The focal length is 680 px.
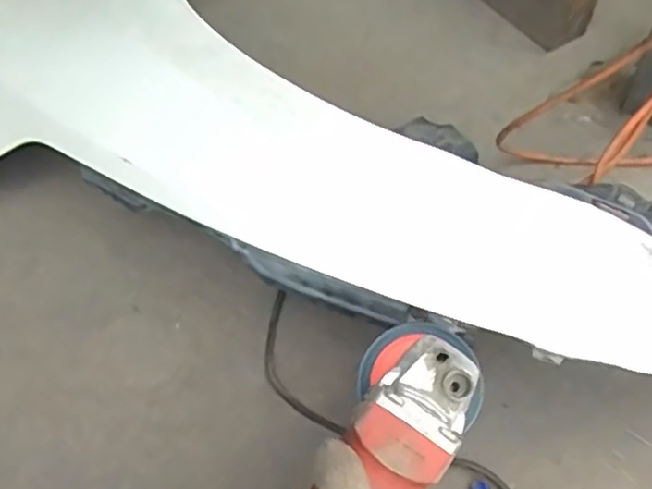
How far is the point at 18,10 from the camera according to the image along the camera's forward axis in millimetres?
790

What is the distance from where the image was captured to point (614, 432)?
1.938ft

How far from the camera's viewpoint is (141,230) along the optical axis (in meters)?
0.761

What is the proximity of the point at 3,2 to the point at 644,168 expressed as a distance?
0.755 m

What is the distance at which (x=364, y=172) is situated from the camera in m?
0.624

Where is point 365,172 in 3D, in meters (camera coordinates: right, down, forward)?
(0.036, -0.064, 0.624)

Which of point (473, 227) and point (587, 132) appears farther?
point (587, 132)

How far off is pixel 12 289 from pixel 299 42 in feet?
1.643

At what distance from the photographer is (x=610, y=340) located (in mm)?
485

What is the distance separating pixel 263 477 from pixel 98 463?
150 millimetres

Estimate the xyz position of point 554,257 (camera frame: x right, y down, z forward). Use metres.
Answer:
(0.181, 0.011, 0.542)

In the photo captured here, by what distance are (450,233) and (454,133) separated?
8.66 inches

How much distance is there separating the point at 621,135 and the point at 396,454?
1.366 feet

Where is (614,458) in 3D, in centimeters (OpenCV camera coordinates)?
(24.7, 18.4, 57.5)

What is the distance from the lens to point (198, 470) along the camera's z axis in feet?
1.973

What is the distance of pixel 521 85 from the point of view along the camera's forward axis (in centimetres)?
86.1

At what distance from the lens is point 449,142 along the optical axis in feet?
2.471

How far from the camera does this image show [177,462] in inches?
23.85

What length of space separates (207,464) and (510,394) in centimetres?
28.0
